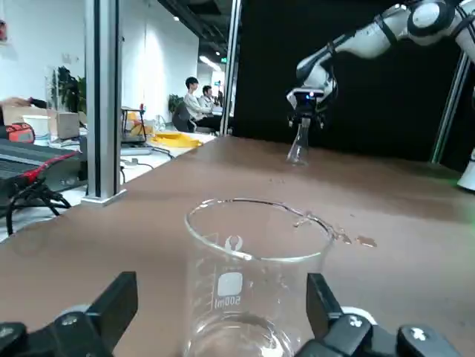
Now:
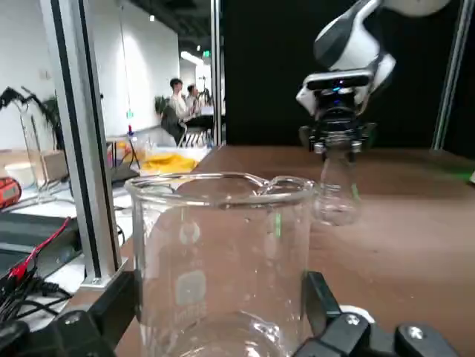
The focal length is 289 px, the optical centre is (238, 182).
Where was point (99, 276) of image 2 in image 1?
[98, 195]
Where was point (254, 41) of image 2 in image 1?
[270, 40]
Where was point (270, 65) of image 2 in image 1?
[282, 64]
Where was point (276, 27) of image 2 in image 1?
[292, 29]
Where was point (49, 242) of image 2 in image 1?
[58, 161]
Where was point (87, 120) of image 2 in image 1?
[109, 49]
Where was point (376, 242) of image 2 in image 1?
[355, 211]
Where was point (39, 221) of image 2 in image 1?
[51, 150]
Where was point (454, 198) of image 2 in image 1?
[438, 195]
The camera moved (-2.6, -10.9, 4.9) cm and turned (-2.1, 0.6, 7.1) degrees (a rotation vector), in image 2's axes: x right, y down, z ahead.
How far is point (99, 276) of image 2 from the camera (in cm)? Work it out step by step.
In image 1: (98, 195)
Lens distortion: small
Corrected for the turn = (98, 195) rotated by (2.1, -0.6, -7.1) degrees = (97, 202)
Shift in y = 202 - 276 = -74 px
Pixels from centre = 202 - 182 = 20 px
Depth = (focal length · move down - pixels from centre · move ahead) / shift = (289 · (-10.9) - 20 · 4.9) / (-74) = (-3150.1 - 98) / (-74) = -3248.1 / (-74) = 43.9 cm
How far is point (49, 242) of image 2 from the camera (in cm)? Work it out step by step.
In image 1: (58, 161)
Lens distortion: small
Corrected for the turn = (58, 161) rotated by (2.1, -0.6, -7.1) degrees = (52, 173)
Shift in y = 173 - 242 = -69 px
Pixels from centre = 173 - 182 = -9 px
Depth = (focal length · move down - pixels from centre · move ahead) / shift = (289 · (-10.9) - (-9) · 4.9) / (-69) = (-3150.1 - (-44.1)) / (-69) = -3106 / (-69) = 45.0 cm
